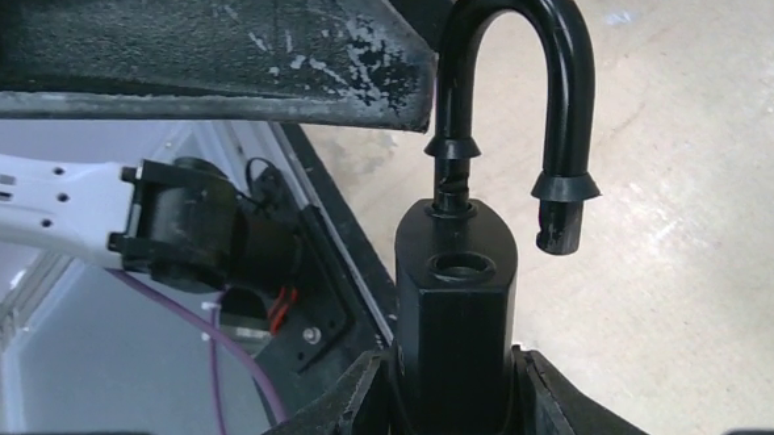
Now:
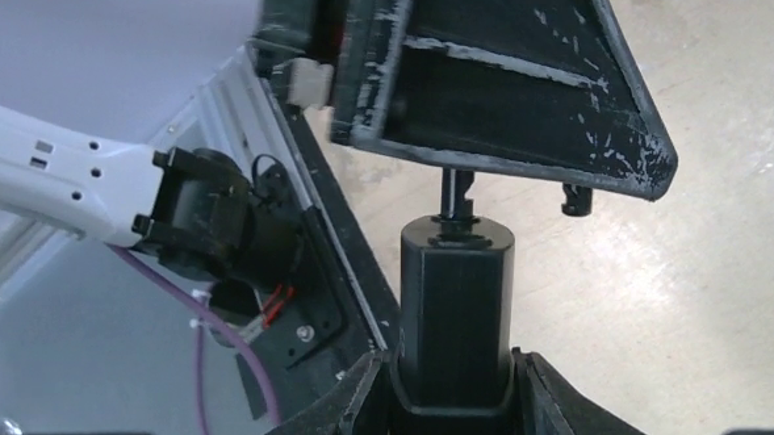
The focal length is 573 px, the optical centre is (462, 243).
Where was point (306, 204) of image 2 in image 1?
[303, 203]
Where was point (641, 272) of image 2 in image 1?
[649, 235]
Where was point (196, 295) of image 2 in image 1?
[205, 307]
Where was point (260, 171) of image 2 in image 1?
[254, 175]
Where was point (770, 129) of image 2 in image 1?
out of view
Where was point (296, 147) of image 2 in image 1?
[290, 147]
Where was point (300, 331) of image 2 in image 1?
[306, 334]
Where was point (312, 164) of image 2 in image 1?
[306, 163]
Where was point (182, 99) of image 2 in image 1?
hidden
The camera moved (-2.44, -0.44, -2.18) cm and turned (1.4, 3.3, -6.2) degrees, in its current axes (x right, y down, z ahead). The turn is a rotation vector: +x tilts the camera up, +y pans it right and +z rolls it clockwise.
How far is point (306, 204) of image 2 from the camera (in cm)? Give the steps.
In image 1: (303, 203)
Lens distortion: small
With the camera's turn undone = (303, 203) rotated by (-1.4, -3.3, 6.2) degrees = (272, 197)
Parallax in x = 272 - 306 = -34 px
Pixels from centre = 272 - 462 = -190 px
Depth = (focal length * move right - pixels from centre * move ahead) / parallax = (573 * (-2.44) - (-190) * (-2.18)) / (-34) = (-1398.12 - 414.2) / (-34) = -1812.32 / (-34) = 53.3 cm
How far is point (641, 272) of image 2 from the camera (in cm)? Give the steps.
In image 1: (649, 235)
Lens distortion: small
With the camera's turn undone = (649, 235) rotated by (-1.4, -3.3, 6.2) degrees = (612, 267)
Parallax in x = 612 - 641 = -29 px
Pixels from centre = 612 - 462 = 150 px
Depth = (focal length * move right - pixels from centre * move ahead) / parallax = (573 * (-2.44) - 150 * (-2.18)) / (-29) = (-1398.12 - (-327)) / (-29) = -1071.12 / (-29) = 36.9 cm
